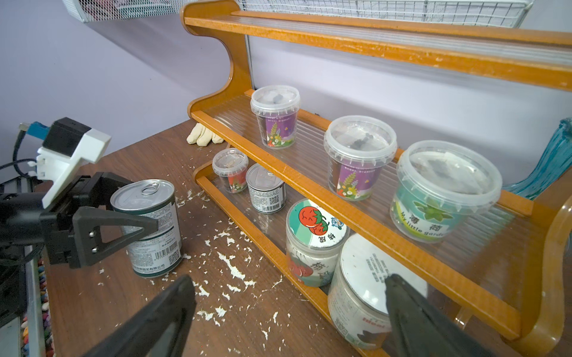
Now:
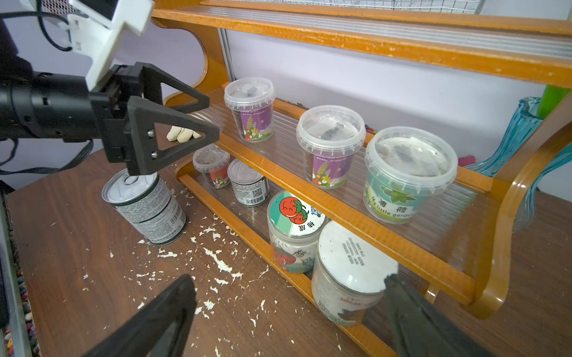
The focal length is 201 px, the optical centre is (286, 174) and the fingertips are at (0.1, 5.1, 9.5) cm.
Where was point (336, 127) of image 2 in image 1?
[365, 138]
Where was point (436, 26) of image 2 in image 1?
[479, 39]
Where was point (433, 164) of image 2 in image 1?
[474, 182]
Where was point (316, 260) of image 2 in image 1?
[336, 274]
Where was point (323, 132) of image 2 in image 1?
[352, 142]
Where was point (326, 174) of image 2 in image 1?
[352, 185]
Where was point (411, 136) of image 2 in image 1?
[447, 151]
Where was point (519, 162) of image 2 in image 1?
[568, 185]
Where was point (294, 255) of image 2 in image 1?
[311, 267]
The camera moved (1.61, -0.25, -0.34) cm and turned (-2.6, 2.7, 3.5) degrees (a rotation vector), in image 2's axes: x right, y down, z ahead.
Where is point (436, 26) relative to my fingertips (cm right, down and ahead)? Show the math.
Same point in image 1: (479, 39)
Lens distortion: small
Without the rotation = (479, 39) rotated by (2.6, -2.7, -3.5) degrees = (459, 20)
Parallax in x = 459 - 436 = 23 px
Pixels from centre = 459 - 286 = 173 px
Depth = (focal length * move right - pixels from centre * move ahead) / parallax = (201 * 1.61 - 173 * (-0.34)) / 23 = (323.61 - (-58.82)) / 23 = 382.43 / 23 = 16.6 cm
Right of the camera ≈ 12.4 cm
Down from the camera ≈ -11.5 cm
Offset = (right, down, depth) - fingertips = (12.4, -11.5, 16.6) - (0.1, 5.1, 9.5) = (12.3, -16.6, 7.1) cm
Between the fingers? no
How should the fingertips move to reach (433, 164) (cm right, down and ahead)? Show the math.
Same point in image 1: (474, 182)
Lens distortion: small
Without the rotation = (474, 182) rotated by (2.6, -2.7, -3.5) degrees = (457, 162)
Parallax in x = 457 - 433 = 24 px
Pixels from centre = 457 - 286 = 171 px
Depth = (focal length * move right - pixels from centre * move ahead) / parallax = (201 * 1.61 - 171 * (-0.34)) / 24 = (323.61 - (-58.14)) / 24 = 381.75 / 24 = 15.9 cm
Right of the camera = (x - centre x) * depth / focal length = (433 - 286) * 15.9 / 201 = 11.6 cm
Down from the camera = (y - centre y) * depth / focal length = (164 - 174) * 15.9 / 201 = -0.8 cm
Offset = (right, down, depth) - fingertips = (11.6, -0.8, 15.9) - (0.1, 5.1, 9.5) = (11.5, -5.9, 6.4) cm
Between the fingers? no
